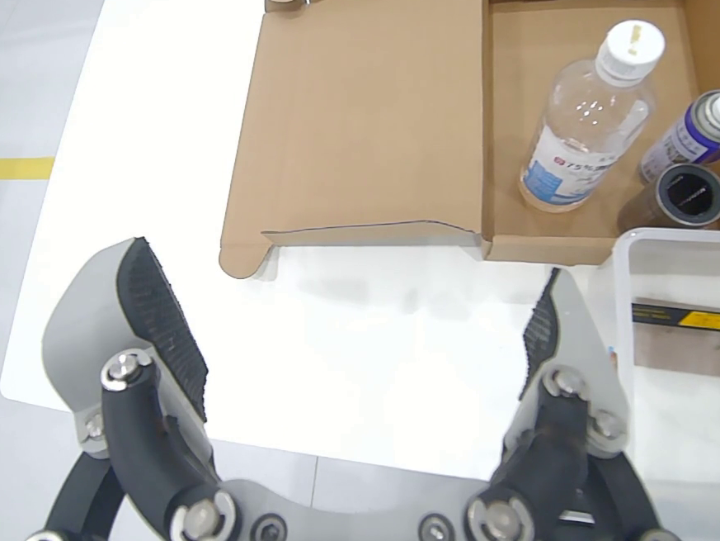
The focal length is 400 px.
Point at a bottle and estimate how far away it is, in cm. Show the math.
Location: (591, 123)
Edge pixels: (549, 96), (639, 134)
Size in pixels = sqrt((639 - 549)**2 + (134 - 96)**2) = 98 px
Real size ~ 6.3 cm
Depth = focal length * real size / size in pixels = 400 * 6.3 / 98 = 25.7 cm
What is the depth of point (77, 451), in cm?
119.6
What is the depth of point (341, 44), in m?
0.432
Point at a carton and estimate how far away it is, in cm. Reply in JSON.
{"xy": [378, 88], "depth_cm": 39.5}
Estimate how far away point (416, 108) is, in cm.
36.8
